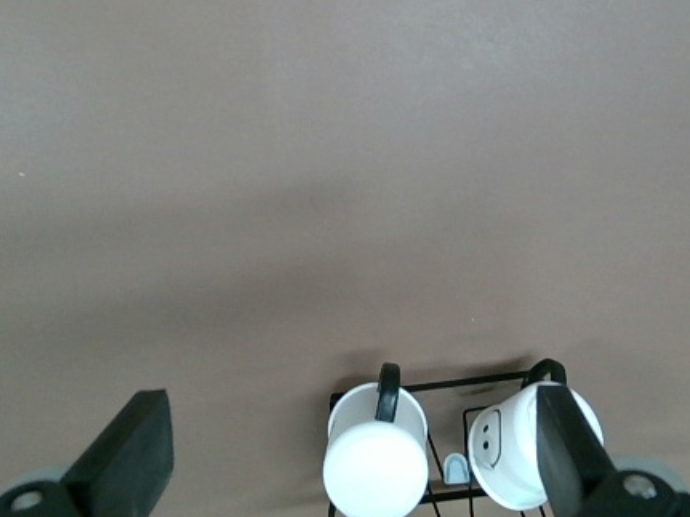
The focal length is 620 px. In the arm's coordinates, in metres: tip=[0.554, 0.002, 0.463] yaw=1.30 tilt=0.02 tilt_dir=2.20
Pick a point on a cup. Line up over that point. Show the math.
Cup: at (377, 456)
Going straight down, the gripper lands at: (375, 185)
Gap right in the image ≈ 0.000 m
Gap up in the image ≈ -0.208 m
Image right, in the arm's axes = (cos(yaw), sin(yaw)) = (cos(1.30), sin(1.30)) = (0.267, 0.964)
Image up, in the arm's axes = (-sin(yaw), cos(yaw)) = (-0.964, 0.267)
Move = gap right · image right + gap up · image up = 0.000 · (0.267, 0.964) + (-0.208) · (-0.964, 0.267) = (0.201, -0.056) m
Goal = tip + move = (0.554, 0.002) + (0.201, -0.056) = (0.755, -0.054) m
Length of the move = √(0.201² + (-0.056)²) = 0.209 m
Already lined up (within 0.02 m)? 0.209 ≥ 0.02, so no
